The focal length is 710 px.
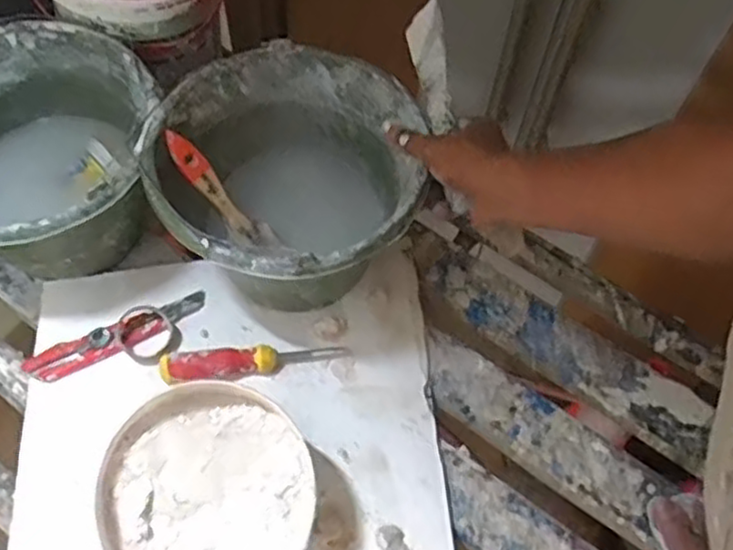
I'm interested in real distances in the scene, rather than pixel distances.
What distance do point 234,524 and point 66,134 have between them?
0.44 meters

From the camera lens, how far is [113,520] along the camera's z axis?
22.43 inches

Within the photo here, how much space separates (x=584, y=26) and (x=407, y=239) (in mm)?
756

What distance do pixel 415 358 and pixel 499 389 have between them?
0.09m

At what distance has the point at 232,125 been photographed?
734mm

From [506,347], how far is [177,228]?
0.36 metres

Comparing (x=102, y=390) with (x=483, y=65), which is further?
(x=483, y=65)

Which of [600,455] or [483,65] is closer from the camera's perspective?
[600,455]

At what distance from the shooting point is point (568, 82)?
56.26 inches

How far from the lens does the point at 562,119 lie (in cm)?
151.2

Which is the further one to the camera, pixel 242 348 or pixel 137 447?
pixel 242 348

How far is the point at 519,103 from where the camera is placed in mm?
1530

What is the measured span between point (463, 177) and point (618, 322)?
0.30m

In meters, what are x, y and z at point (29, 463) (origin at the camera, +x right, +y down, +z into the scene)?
(-0.306, 0.172, 0.649)

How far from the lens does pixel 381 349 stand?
2.342ft

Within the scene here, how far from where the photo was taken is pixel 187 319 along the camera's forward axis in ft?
2.37

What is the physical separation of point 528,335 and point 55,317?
0.48m

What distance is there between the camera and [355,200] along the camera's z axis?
755 millimetres

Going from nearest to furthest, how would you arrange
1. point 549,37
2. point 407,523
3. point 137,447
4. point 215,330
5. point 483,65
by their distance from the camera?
point 137,447, point 407,523, point 215,330, point 549,37, point 483,65

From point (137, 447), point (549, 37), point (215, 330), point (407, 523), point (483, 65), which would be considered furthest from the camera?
point (483, 65)

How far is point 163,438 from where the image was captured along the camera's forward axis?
58.8 centimetres

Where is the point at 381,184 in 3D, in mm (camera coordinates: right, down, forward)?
(16, -94, 741)

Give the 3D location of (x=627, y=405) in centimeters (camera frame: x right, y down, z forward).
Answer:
(26.1, 13.0, 71.3)
